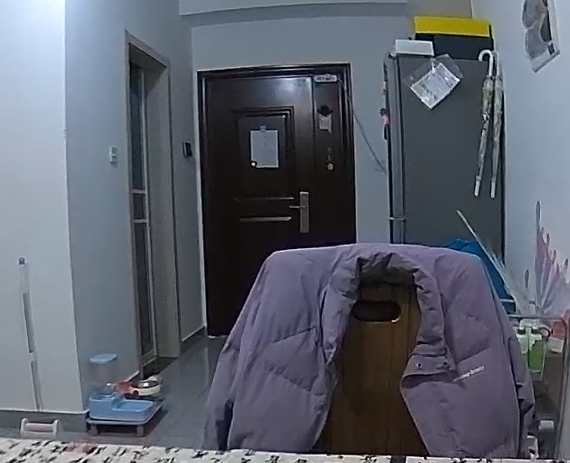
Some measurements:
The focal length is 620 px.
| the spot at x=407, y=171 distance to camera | 303.5 cm |
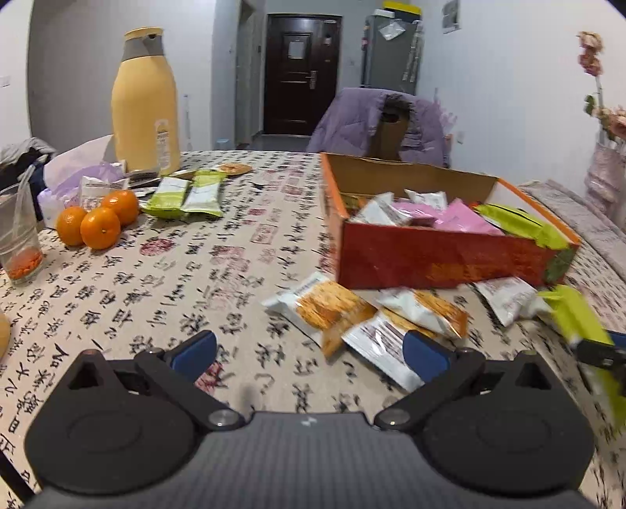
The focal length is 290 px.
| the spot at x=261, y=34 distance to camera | 344.8 cm |
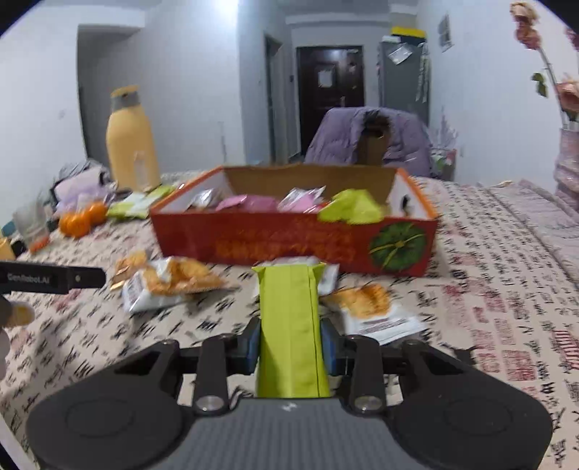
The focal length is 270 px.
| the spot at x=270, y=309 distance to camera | 13.5 cm |
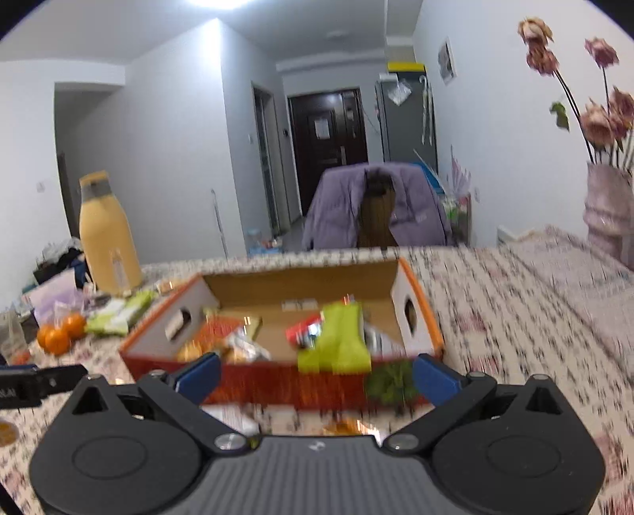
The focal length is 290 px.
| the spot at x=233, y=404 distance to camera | 26.9 cm |
